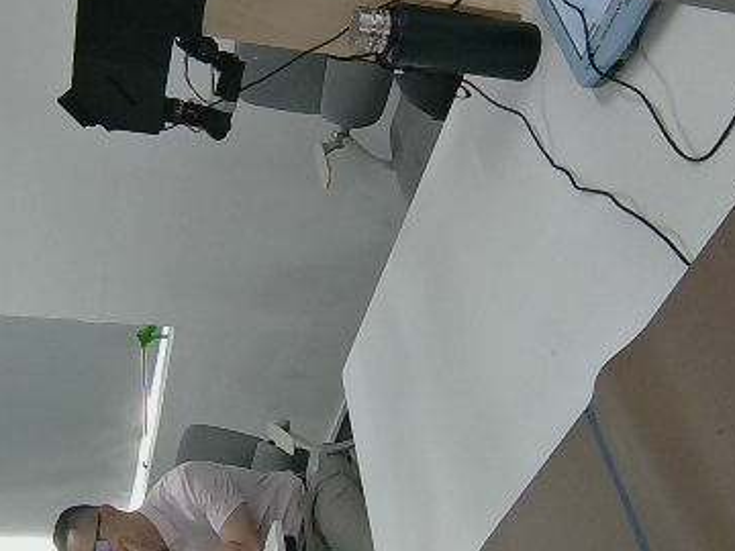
<question>Of the surface at (x=413, y=272) and the surface at (x=623, y=360), which is a longer way from the camera?</question>
<answer>surface at (x=413, y=272)</answer>
<question>I'd like to know the distance between the surface at (x=413, y=307) and the surface at (x=413, y=272). In centimeters, please. Just the number.</question>
<answer>5.6</answer>
<question>How much farther away does the surface at (x=413, y=307) sit than the surface at (x=725, y=464) in centimeters? Just the number.</question>
<answer>84.8</answer>
<question>Report the point-to-point distance between the surface at (x=433, y=217) and the surface at (x=540, y=507). In centimeters, please. Just the number.</question>
<answer>65.5</answer>
<question>Give me the depth of the surface at (x=433, y=217). In centimeters, please. Just the number.</question>
<answer>145.0</answer>
<question>what depth is the surface at (x=725, y=268) at
In centimeters, please. Just the number.</question>
<answer>67.1</answer>
<question>Guess how far the surface at (x=540, y=507) is from the lens. In centimeters, please. Just the number.</question>
<answer>87.1</answer>
